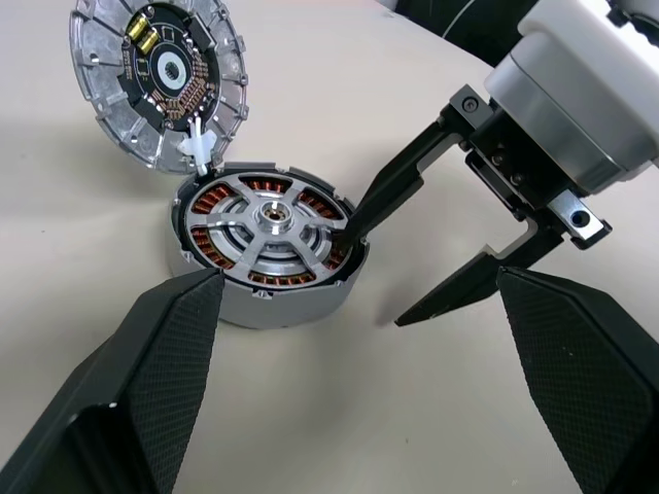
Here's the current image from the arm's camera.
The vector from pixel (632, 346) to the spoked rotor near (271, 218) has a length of 5.8 inches.
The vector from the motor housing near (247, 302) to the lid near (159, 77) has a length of 3.9 inches.
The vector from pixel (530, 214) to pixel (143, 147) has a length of 6.2 inches.
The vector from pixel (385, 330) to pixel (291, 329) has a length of 1.7 inches.
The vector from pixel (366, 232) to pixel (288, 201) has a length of 1.6 inches.
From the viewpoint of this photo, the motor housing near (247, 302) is 6.3 inches away.
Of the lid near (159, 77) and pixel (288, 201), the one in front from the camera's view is the lid near (159, 77).
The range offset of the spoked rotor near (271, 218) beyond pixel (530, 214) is 1.5 inches.
